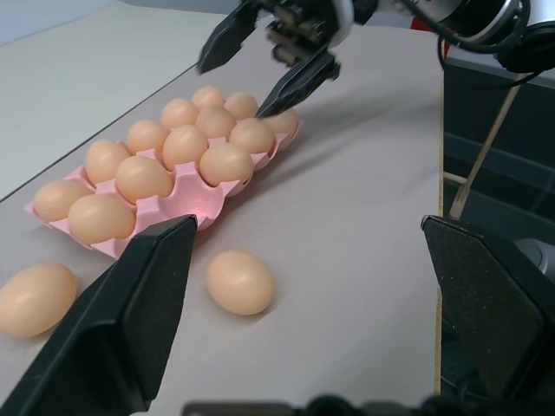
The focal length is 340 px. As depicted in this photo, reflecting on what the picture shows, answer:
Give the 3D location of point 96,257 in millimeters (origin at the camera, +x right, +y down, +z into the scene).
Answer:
(-137, 36, 256)

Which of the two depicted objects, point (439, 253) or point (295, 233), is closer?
point (439, 253)

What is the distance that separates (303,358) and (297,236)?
98 millimetres

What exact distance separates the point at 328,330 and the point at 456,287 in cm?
13.9

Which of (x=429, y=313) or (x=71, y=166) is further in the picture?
(x=71, y=166)

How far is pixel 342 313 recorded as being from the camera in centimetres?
22.1

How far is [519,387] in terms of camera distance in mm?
65

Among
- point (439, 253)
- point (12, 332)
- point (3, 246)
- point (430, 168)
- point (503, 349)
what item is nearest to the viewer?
point (503, 349)

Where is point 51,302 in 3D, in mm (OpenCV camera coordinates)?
(-138, 56, 205)

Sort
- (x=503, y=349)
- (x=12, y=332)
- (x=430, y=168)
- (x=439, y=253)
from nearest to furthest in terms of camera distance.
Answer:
1. (x=503, y=349)
2. (x=439, y=253)
3. (x=12, y=332)
4. (x=430, y=168)

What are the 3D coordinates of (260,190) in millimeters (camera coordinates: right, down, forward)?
(-16, -19, 315)

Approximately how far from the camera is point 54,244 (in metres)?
0.265

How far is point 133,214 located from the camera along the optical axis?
251 millimetres

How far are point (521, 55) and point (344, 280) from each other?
0.909ft

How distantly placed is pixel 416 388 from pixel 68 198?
0.866ft

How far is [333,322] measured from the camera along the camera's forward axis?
216 mm

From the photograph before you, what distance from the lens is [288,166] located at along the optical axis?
339 millimetres

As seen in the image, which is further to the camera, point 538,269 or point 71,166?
point 71,166

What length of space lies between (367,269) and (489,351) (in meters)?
0.176

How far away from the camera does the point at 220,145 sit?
0.937ft

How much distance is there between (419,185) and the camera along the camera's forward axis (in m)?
0.317

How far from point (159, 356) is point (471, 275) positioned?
0.073m

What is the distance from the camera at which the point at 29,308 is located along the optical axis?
19.7cm
